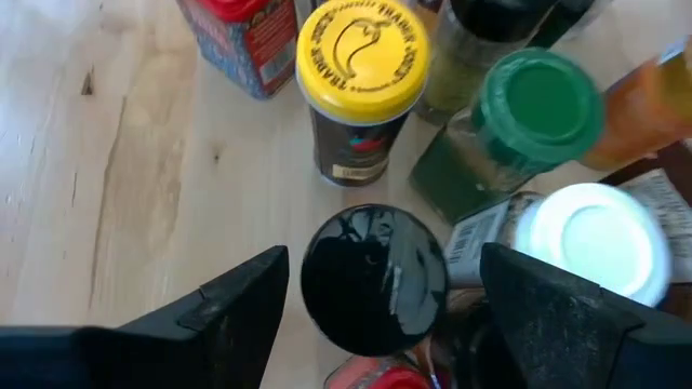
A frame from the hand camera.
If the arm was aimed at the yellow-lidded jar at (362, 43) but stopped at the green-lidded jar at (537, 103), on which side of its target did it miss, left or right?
right

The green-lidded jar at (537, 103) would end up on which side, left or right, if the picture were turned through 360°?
right

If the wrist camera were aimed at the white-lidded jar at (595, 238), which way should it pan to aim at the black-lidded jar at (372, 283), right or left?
left

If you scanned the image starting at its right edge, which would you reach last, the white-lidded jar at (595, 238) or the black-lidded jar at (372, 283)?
the black-lidded jar

